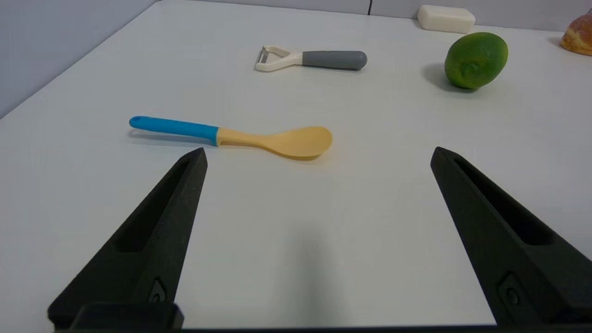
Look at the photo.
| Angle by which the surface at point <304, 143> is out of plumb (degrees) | 80 |
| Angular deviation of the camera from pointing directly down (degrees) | 46 |
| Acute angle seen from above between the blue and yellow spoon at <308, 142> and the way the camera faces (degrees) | 84 |
